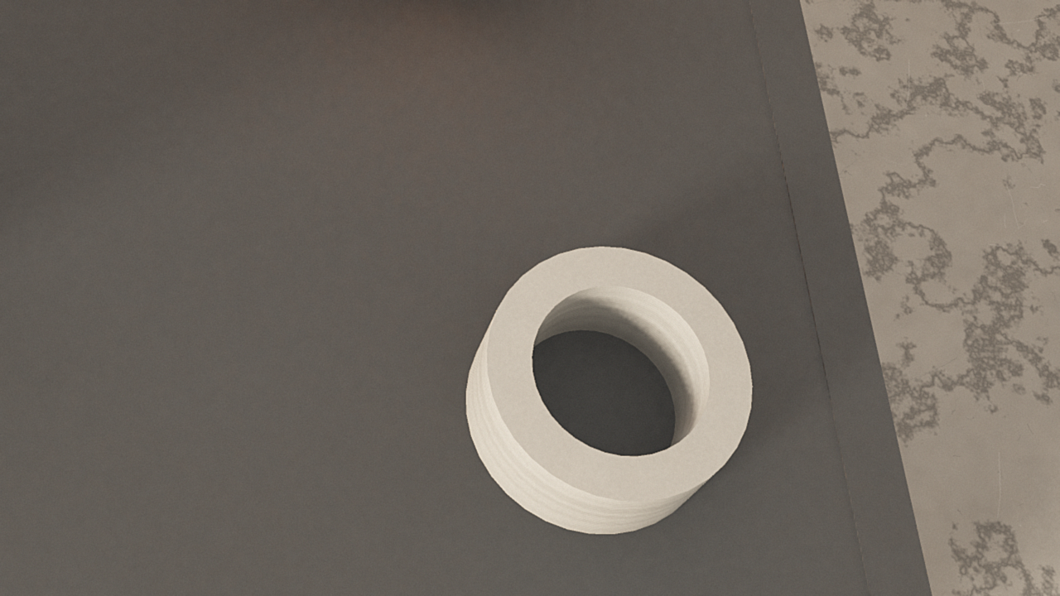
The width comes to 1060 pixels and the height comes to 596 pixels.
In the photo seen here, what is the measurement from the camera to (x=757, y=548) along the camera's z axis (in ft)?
0.821

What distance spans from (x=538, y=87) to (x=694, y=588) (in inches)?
4.20

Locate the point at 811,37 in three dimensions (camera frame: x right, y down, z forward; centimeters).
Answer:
(17.6, -16.2, 86.0)

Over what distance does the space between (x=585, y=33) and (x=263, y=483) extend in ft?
0.393

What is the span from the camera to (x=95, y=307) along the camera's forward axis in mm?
242

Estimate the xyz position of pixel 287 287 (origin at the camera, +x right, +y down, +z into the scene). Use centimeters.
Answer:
(-4.4, -0.2, 25.2)

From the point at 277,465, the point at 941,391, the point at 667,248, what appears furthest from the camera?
the point at 941,391

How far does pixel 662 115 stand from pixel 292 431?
0.342ft

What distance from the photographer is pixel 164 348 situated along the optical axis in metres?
0.241

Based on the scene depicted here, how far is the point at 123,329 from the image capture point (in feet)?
0.792

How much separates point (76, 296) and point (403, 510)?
6.9 cm

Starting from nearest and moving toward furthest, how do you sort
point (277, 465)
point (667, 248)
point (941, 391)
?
point (277, 465)
point (667, 248)
point (941, 391)

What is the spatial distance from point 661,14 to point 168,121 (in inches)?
4.26

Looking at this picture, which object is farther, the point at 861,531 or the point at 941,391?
the point at 941,391

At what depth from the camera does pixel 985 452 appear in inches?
29.79

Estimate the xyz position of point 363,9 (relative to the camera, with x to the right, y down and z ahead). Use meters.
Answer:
(-0.034, -0.059, 0.283)

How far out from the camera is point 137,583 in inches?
8.78

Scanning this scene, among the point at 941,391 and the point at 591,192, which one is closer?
the point at 591,192

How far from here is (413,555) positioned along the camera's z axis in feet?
0.772

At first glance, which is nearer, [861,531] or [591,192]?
[861,531]

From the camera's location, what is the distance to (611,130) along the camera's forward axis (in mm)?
284

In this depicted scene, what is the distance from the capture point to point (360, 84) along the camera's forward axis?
10.82 inches

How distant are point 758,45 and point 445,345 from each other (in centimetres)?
10.4
